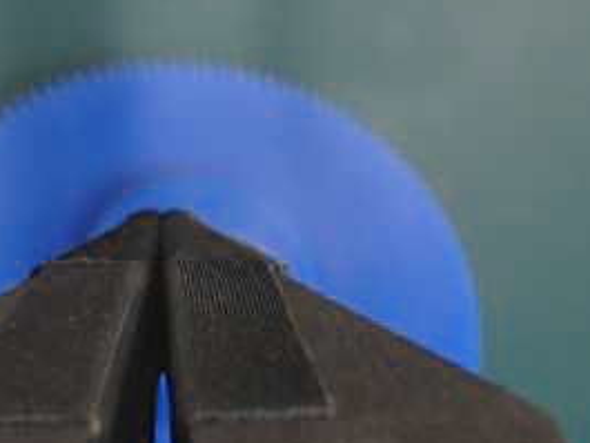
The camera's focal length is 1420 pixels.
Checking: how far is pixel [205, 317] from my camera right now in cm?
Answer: It's 12.3 cm away.
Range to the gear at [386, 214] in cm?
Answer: It's roughly 40.4 cm from the lens.
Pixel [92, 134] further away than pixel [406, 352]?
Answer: yes
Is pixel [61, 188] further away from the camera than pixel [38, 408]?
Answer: yes
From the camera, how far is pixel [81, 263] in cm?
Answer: Approximately 14.0 cm.
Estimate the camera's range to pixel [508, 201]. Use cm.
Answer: That's 42.7 cm.
